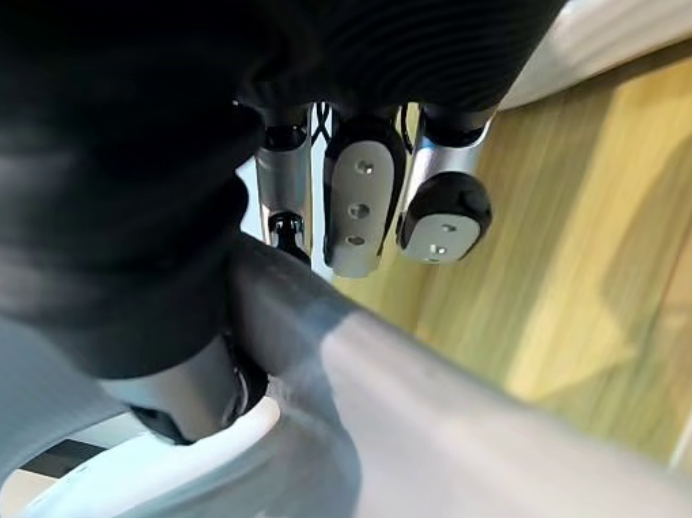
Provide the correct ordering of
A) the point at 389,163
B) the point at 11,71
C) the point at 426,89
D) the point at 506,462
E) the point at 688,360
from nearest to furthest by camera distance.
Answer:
the point at 11,71
the point at 506,462
the point at 426,89
the point at 389,163
the point at 688,360

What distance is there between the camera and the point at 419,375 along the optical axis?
64 millimetres

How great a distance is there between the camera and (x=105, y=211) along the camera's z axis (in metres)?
0.046

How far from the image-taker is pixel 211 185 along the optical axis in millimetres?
55

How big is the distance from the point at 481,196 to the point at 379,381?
7.1 centimetres

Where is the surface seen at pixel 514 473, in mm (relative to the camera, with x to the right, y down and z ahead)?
(22, 28, 55)

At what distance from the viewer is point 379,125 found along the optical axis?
0.296 feet

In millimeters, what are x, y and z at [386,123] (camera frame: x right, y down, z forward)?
(9, -30, 91)

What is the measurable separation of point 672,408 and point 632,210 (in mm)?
78

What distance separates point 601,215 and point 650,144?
1.32 inches

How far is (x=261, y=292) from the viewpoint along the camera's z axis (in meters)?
0.079

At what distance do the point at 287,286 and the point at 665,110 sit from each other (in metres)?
0.182

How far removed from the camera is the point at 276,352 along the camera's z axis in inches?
3.19

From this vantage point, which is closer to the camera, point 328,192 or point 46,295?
point 46,295

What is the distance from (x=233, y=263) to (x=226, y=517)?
2.36 inches

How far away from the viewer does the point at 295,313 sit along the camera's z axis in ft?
0.244

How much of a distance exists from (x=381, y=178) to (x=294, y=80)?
0.137 ft

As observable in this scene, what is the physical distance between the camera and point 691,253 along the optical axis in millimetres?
154

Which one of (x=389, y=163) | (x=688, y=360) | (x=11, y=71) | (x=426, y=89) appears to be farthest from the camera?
(x=688, y=360)

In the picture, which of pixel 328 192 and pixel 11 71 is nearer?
pixel 11 71

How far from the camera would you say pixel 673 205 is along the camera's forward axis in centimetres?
16.2

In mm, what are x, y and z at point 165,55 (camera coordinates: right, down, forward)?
(-19, -21, 41)

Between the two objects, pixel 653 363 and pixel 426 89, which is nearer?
pixel 426 89
